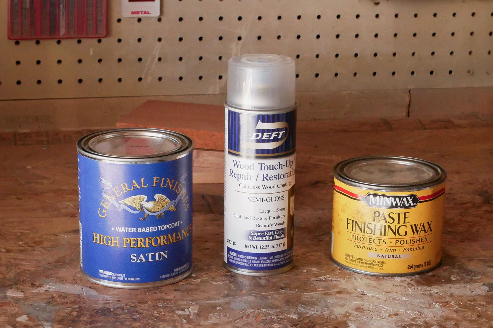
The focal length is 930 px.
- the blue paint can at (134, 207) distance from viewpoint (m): 0.848
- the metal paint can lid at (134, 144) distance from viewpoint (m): 0.903
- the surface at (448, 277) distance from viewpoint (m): 0.907
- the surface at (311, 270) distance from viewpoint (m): 0.925
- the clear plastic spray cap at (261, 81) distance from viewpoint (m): 0.855
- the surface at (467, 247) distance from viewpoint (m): 0.976
